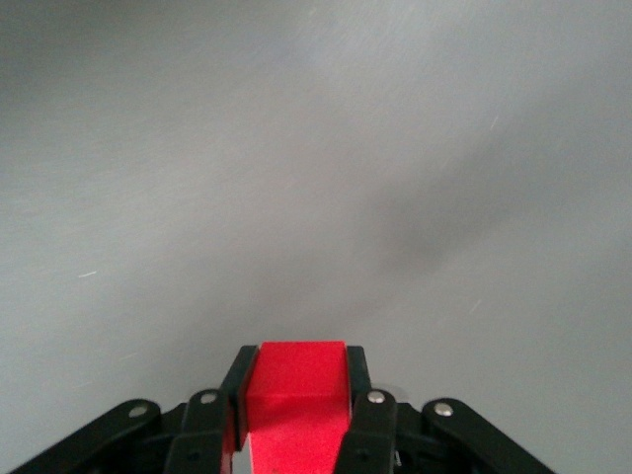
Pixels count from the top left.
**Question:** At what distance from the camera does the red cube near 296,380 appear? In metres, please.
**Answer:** 0.133

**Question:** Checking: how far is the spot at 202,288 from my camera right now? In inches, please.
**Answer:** 10.7

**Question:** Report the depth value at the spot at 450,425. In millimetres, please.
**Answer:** 101

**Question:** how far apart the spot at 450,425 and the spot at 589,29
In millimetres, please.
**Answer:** 282

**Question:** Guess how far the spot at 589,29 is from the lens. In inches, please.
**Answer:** 9.9

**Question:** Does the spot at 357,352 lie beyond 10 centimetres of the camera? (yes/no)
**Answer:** yes

